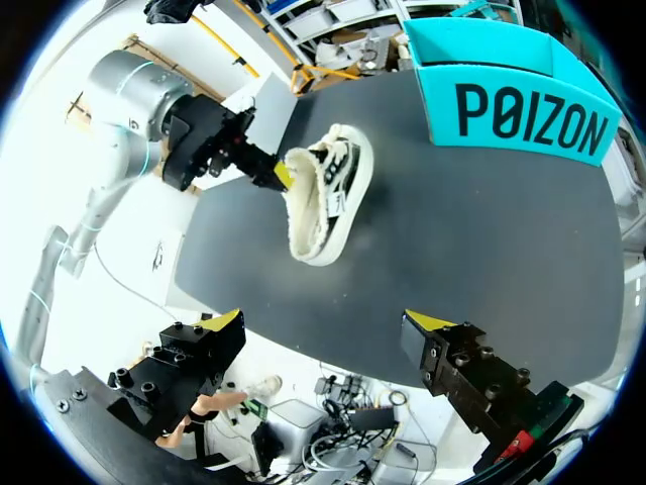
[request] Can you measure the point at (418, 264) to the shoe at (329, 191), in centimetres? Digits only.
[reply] 16
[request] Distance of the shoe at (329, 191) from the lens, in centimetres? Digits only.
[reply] 29
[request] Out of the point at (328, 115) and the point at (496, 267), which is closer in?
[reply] point at (496, 267)
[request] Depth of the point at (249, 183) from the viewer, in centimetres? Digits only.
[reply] 53
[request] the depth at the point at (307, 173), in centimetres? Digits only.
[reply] 31
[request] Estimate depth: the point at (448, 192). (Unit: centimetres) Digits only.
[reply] 27
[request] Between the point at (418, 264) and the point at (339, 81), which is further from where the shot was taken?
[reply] point at (339, 81)
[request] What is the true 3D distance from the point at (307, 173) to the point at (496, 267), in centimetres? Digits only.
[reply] 30
